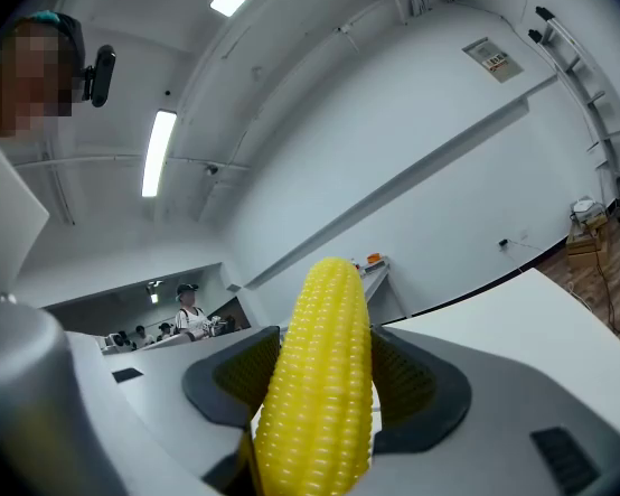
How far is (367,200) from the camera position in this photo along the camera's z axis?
5.654 feet

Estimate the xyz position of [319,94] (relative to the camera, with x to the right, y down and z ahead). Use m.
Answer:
(0.080, -1.887, 1.640)

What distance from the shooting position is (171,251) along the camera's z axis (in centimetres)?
261.2

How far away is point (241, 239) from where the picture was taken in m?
3.033

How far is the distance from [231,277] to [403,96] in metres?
3.825

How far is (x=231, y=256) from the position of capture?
11.125ft

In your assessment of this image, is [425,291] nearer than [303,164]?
Yes

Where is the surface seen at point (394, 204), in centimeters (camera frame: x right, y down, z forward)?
(86.0, -44.7, 156.7)

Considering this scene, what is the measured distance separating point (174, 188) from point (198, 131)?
1.159 m

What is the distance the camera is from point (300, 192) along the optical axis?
2089 millimetres

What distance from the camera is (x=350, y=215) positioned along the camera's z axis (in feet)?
6.139

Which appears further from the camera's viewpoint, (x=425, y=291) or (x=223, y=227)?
(x=223, y=227)

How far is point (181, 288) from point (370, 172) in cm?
243.5

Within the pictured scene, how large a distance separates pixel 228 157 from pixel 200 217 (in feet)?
4.638

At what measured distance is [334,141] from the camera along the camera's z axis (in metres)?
1.693

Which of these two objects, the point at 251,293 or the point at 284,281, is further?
the point at 251,293

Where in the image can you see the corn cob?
(317,382)

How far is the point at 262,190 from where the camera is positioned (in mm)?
2479
